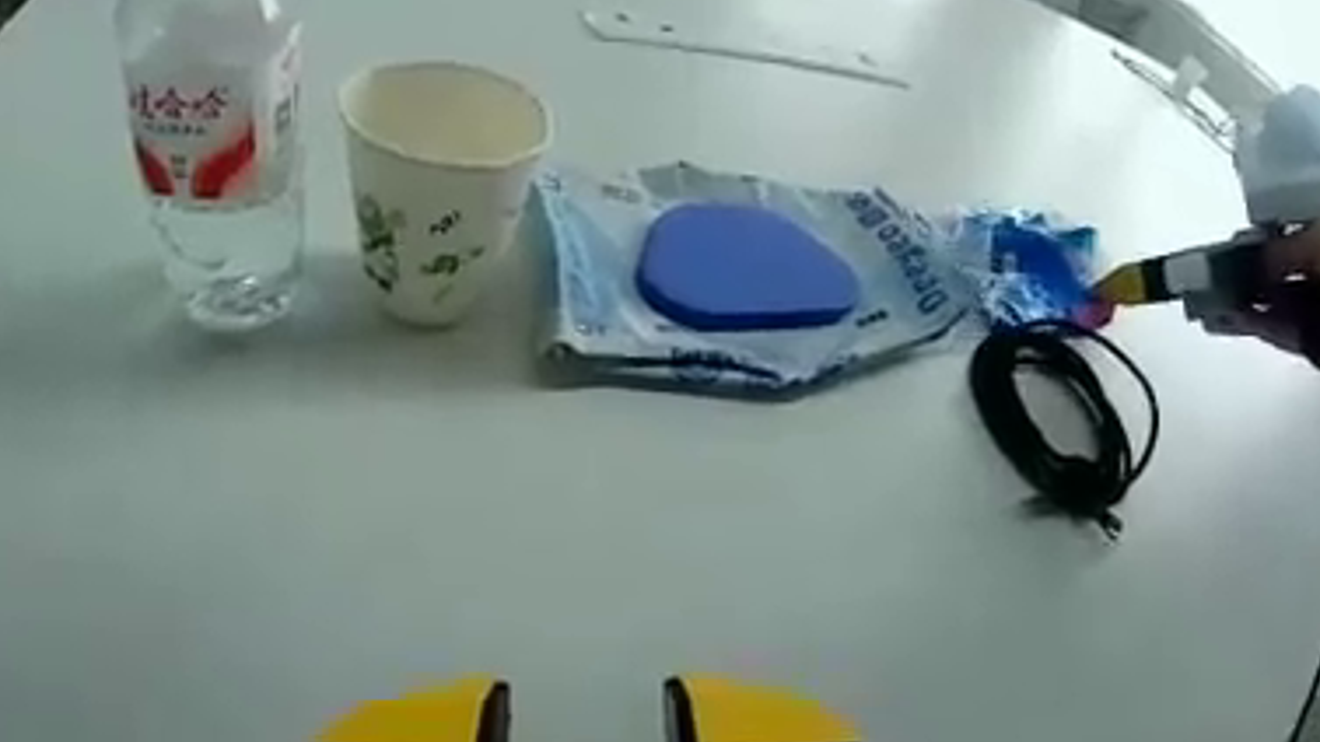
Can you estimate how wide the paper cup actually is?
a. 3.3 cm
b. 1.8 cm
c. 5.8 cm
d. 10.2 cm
c

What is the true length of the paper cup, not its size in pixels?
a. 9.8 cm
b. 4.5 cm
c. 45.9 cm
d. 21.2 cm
a

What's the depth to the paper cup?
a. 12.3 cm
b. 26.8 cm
b

